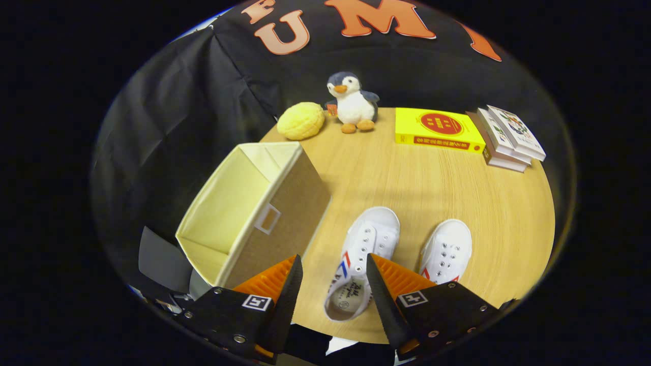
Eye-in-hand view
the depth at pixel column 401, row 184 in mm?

I'd estimate 329 millimeters.

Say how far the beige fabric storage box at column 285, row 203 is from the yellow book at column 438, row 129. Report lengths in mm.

About 424 millimeters, straight-line.

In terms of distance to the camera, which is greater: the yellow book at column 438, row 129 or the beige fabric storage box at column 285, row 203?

Farther: the yellow book

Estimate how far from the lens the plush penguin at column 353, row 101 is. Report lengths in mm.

It's about 421 millimeters away.

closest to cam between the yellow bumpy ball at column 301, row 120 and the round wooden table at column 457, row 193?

The round wooden table, by the look of it.

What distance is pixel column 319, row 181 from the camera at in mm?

301 millimeters or so.

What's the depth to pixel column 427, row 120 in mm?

Maybe 386 millimeters.

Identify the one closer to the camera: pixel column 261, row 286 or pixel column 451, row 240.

Pixel column 261, row 286 is in front.

